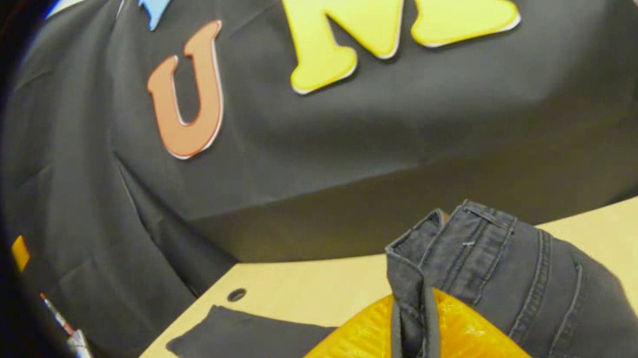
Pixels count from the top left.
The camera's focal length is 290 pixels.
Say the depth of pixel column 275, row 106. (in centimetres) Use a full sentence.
Pixel column 275, row 106 is at a depth of 45.6 cm.
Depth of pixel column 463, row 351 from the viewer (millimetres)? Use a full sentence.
Pixel column 463, row 351 has a depth from the camera of 68 mm.
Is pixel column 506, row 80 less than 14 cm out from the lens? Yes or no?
no
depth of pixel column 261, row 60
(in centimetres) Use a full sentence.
The estimated depth of pixel column 261, row 60 from the camera is 44.8 cm.
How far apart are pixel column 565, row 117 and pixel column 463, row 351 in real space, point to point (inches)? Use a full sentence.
The distance from pixel column 565, row 117 to pixel column 463, row 351 is 15.0 in.
